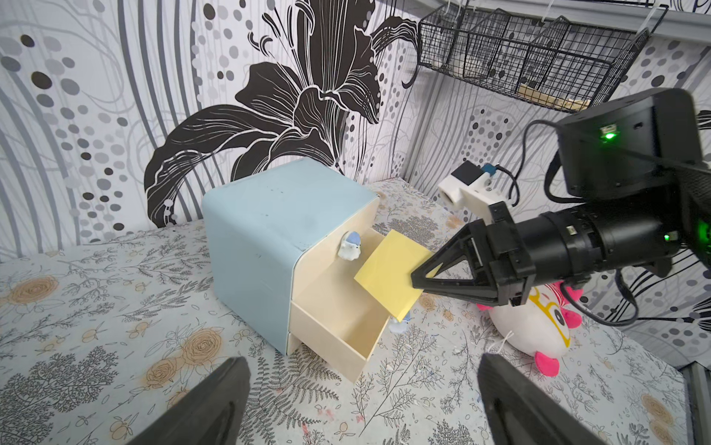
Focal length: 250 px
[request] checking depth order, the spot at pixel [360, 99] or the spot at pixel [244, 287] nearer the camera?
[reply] spot at pixel [244, 287]
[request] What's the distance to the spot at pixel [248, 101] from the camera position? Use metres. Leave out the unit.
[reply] 0.433
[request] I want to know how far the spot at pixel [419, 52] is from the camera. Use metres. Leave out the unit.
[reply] 0.623
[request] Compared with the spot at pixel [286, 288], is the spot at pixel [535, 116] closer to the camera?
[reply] No.
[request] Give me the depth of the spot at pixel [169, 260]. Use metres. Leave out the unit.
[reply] 0.382
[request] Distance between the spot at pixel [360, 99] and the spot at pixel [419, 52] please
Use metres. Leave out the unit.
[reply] 0.195
